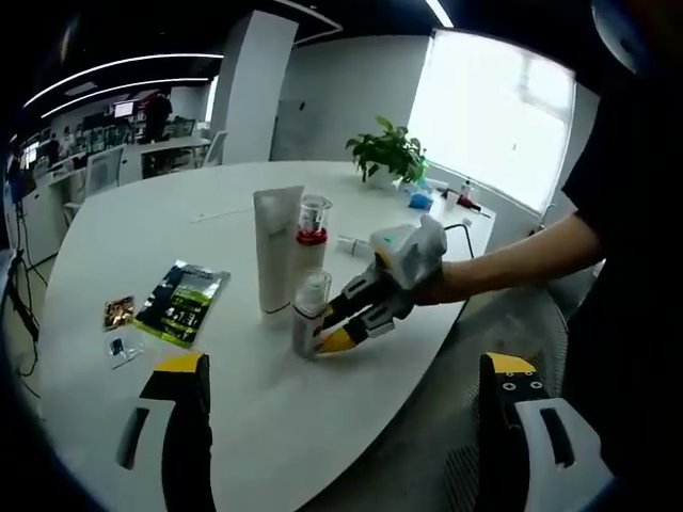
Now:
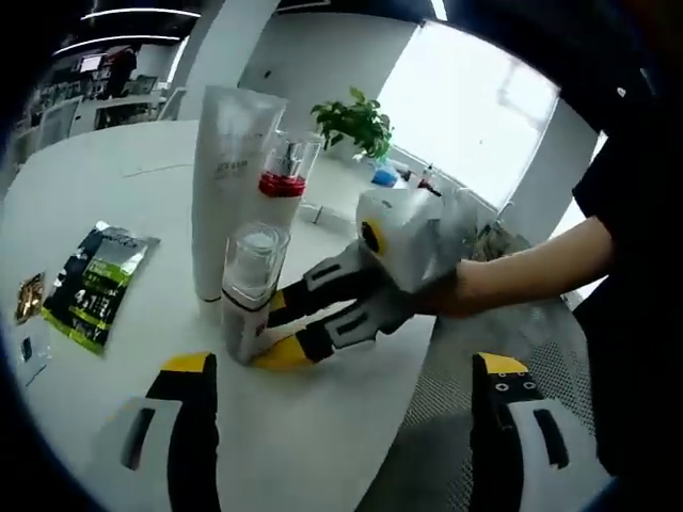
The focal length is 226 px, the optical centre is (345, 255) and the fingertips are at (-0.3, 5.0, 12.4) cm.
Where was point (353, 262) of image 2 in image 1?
[373, 277]
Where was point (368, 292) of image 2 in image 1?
[386, 294]
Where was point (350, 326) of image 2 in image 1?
[376, 316]
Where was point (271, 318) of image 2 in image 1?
[325, 321]
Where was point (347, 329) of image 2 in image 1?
[375, 317]
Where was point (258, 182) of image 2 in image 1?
[296, 239]
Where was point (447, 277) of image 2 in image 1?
[432, 277]
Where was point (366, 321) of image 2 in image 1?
[386, 311]
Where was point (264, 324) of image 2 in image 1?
[320, 326]
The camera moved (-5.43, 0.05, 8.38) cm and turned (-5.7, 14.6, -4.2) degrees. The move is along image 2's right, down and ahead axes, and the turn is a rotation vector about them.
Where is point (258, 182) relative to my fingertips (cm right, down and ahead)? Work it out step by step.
Same point in image 1: (296, 239)
Lens distortion: too large to triangulate
Depth ≈ 13.9 cm
Right of the camera ≈ -5.9 cm
Down from the camera ≈ -4.9 cm
From the fingertips = (right, down, depth) − fingertips = (-5.9, -4.9, 13.9) − (-0.3, 5.0, 12.4) = (-5.6, -9.9, 1.5) cm
Would closing now pinch that exact spot? no
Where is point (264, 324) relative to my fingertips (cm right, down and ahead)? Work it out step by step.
Same point in image 1: (320, 326)
Lens distortion: too large to triangulate
Depth ≈ 14.6 cm
Right of the camera ≈ -5.7 cm
Down from the camera ≈ 4.8 cm
From the fingertips = (right, down, depth) − fingertips = (-5.7, 4.8, 14.6) − (-0.3, 5.0, 12.4) = (-5.4, -0.2, 2.2) cm
Would closing now pinch that exact spot? no
